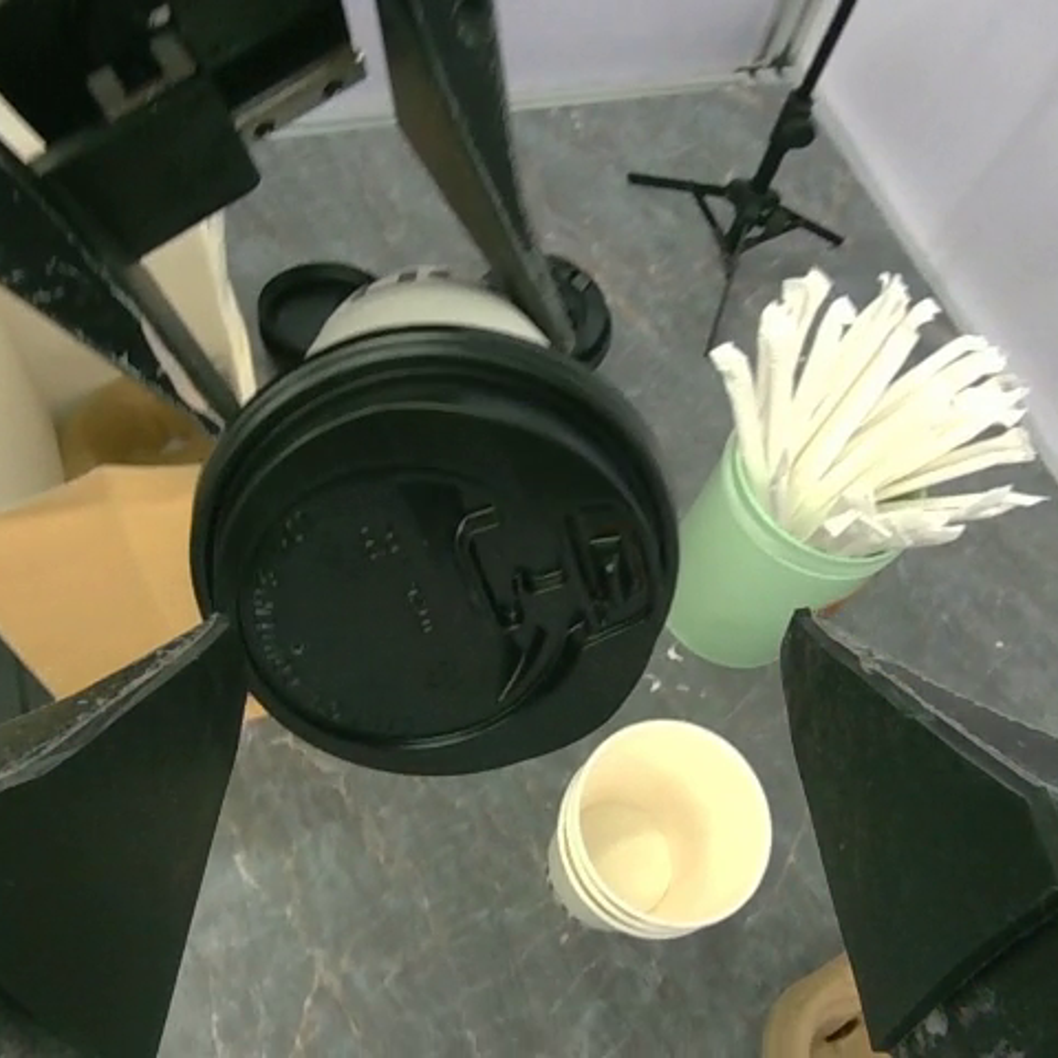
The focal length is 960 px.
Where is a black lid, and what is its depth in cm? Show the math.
Pixel: (433, 530)
Edges: (192, 551), (675, 551)
Apparent size = 675 - 192 = 483 px
Real size ≈ 8.4 cm
Distance from the camera = focal length * real size / apparent size = 960 * 8.4 / 483 = 16.7 cm
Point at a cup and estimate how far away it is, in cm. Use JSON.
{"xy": [660, 849], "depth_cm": 50.8}
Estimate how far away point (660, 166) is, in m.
0.819
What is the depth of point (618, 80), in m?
0.933
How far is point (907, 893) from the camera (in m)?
0.103
